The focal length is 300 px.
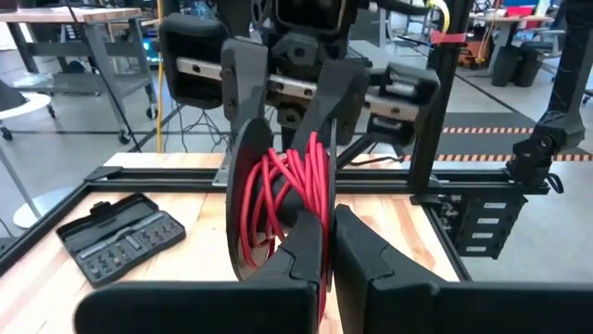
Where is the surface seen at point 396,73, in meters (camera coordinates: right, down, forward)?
(0.061, -0.060, 0.187)

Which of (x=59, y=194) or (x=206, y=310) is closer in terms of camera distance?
(x=206, y=310)

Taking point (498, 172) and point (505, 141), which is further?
point (505, 141)

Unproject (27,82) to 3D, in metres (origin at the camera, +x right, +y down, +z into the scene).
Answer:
(-2.590, -0.836, 2.834)

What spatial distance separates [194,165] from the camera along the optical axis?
77.5 cm

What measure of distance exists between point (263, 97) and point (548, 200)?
253.4cm

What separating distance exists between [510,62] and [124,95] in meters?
4.506

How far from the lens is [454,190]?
0.668 metres

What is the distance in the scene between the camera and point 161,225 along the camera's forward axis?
56.2 centimetres

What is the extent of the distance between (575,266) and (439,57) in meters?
1.710

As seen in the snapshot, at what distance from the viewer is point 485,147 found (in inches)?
97.97

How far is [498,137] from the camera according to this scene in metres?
2.662

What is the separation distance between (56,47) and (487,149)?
161.83 inches

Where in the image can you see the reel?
(278, 195)

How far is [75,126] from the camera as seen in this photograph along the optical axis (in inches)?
118.42

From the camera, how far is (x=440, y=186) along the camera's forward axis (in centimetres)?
66.4

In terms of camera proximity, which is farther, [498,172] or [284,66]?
[498,172]

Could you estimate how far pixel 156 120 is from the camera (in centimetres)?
309.7
